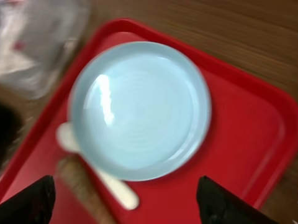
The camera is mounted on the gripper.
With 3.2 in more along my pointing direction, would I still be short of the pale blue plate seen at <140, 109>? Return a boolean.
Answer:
true
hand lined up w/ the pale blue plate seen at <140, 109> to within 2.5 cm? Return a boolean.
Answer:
false
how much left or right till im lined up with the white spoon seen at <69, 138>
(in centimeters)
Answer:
left by 8.5 cm
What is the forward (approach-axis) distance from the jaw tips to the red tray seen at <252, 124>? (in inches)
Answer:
5.8 in
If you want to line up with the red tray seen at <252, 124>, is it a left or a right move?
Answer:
right
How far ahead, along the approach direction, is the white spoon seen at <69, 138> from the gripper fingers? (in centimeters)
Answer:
18.1 cm
